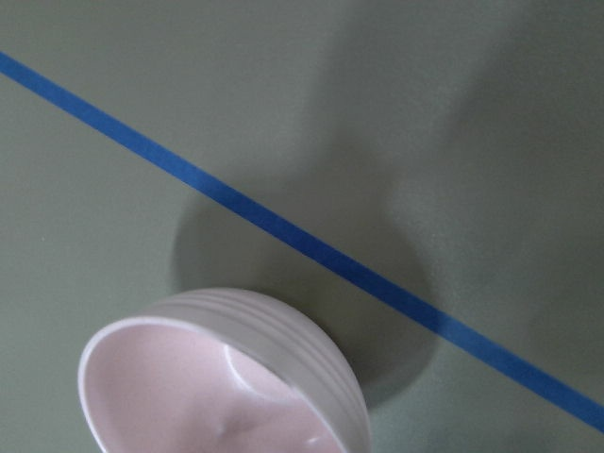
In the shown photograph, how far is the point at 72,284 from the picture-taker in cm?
24.8

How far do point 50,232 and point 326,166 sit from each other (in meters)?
0.167

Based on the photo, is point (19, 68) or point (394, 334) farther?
point (19, 68)

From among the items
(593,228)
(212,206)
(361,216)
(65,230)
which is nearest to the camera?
(593,228)

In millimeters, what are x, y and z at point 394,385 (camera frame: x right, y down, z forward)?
(40, 70, 189)

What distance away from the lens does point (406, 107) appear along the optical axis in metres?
0.143

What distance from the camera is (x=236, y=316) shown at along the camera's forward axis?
15.6 cm

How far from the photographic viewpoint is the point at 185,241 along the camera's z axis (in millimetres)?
204

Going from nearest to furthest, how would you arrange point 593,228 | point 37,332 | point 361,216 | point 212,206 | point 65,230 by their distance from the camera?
point 593,228, point 361,216, point 212,206, point 65,230, point 37,332

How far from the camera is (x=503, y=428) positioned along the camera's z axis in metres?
0.176

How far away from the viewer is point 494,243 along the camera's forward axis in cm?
14.8

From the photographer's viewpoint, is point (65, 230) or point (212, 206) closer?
point (212, 206)

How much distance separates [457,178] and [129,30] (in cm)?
13.9

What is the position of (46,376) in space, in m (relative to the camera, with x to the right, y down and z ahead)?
(-0.168, 0.099, 0.285)

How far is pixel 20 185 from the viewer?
234 mm

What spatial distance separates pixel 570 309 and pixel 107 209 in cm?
20.3

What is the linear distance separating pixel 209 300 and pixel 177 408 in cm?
7.2

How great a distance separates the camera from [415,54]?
0.442ft

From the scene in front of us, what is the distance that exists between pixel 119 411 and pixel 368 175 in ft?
0.484

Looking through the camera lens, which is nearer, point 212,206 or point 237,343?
point 237,343

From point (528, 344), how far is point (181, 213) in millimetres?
151

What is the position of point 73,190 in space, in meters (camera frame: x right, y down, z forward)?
(-0.116, -0.018, 0.219)

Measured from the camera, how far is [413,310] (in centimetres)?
17.2
